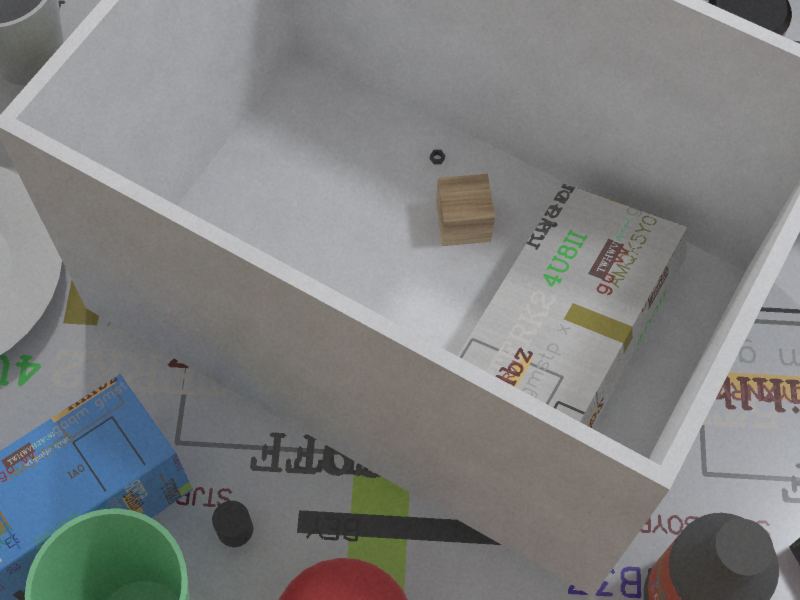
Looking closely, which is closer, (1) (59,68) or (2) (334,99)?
(1) (59,68)

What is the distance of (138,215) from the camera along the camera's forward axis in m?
0.621

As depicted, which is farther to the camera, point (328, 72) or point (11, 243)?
point (328, 72)

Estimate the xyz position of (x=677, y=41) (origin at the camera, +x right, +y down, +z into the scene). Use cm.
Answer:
(15.6, -14.6, 68.9)

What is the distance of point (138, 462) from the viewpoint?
0.700 meters

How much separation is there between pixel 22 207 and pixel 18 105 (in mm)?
224

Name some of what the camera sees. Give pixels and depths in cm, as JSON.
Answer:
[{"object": "box", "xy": [578, 302], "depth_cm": 77.5}, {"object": "cylinder", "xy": [232, 523], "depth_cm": 73.5}]

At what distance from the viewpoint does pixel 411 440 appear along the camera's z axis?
0.683m

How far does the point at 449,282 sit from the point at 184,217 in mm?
270

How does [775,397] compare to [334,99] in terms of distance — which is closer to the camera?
[775,397]

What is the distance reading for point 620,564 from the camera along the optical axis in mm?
752

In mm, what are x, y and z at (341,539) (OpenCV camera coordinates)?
(-36, 148, 756)

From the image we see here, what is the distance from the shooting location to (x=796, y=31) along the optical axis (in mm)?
932

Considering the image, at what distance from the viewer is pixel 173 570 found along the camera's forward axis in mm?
690

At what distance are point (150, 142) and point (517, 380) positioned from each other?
275mm

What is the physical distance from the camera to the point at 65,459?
2.297ft

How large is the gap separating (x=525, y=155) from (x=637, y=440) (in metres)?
0.219

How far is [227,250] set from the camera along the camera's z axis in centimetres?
59.4
